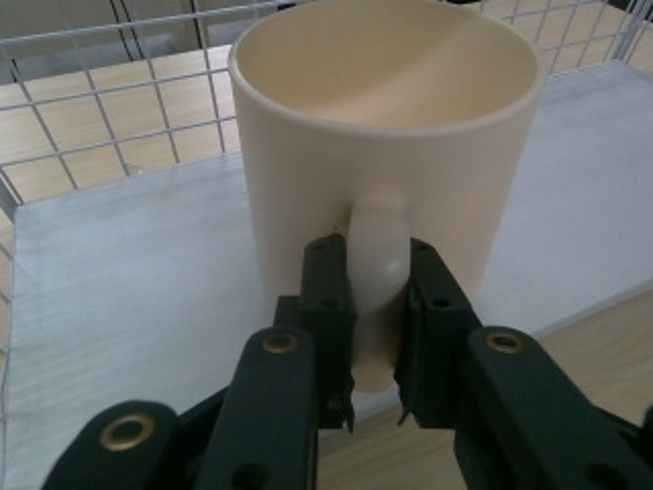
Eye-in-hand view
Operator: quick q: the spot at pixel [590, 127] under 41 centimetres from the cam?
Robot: Yes
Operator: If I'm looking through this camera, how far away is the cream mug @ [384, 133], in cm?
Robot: Estimated at 8.3 centimetres.
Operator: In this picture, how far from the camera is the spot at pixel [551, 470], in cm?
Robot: 4.8 centimetres.
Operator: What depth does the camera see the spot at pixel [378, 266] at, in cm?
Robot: Around 8.1 centimetres.
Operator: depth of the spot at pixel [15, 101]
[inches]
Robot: It's about 11.5 inches away.
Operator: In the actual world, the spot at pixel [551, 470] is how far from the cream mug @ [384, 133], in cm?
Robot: That's roughly 5.9 centimetres.
